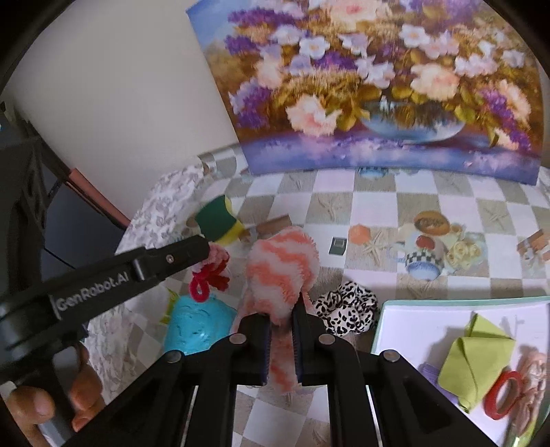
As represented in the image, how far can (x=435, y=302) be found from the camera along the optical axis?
159 millimetres

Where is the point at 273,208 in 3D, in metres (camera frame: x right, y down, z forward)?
(-0.008, -0.056, 0.347)

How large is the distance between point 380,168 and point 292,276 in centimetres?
29.0

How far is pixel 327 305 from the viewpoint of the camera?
0.680 ft

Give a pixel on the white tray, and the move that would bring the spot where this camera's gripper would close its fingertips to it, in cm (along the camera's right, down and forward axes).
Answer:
(412,323), offset (14.1, 5.0, 5.0)

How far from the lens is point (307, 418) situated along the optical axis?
17.1cm

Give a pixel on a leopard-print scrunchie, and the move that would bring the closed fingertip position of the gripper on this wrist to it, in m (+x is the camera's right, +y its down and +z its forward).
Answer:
(347, 311), offset (0.066, 0.030, 0.060)

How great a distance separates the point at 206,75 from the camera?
1.108ft

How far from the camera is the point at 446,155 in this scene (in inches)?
8.99

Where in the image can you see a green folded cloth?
(471,358)

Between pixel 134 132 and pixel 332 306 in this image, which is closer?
pixel 332 306

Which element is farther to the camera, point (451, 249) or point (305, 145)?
point (305, 145)

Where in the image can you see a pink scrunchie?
[530, 388]

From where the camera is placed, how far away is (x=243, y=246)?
1.090ft

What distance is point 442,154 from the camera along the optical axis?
0.231 meters

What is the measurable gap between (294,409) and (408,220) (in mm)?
271

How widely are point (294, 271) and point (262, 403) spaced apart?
20.2 centimetres

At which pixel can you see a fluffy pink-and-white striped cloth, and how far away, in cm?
[280, 266], 10.3 cm

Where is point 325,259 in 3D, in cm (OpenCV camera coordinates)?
(6.0, 2.2, 26.5)

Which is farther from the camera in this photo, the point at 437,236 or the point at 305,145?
the point at 305,145

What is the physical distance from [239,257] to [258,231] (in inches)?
2.01

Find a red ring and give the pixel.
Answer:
(503, 395)

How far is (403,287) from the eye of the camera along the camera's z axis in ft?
0.677
